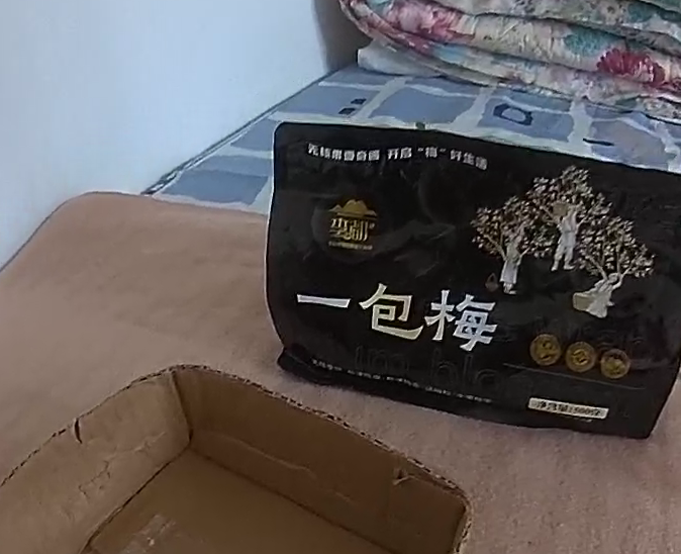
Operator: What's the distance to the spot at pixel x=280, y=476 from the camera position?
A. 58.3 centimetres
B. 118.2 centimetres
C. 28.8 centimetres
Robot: C
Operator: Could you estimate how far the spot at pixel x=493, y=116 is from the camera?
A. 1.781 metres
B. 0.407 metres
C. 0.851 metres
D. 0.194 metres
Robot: C
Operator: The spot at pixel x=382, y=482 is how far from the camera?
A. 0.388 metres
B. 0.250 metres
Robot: B
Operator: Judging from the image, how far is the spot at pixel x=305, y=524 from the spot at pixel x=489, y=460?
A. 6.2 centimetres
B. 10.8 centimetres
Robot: B
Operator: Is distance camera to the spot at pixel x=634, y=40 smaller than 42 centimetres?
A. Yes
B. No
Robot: B
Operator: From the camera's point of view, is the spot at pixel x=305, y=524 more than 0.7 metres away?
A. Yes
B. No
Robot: B
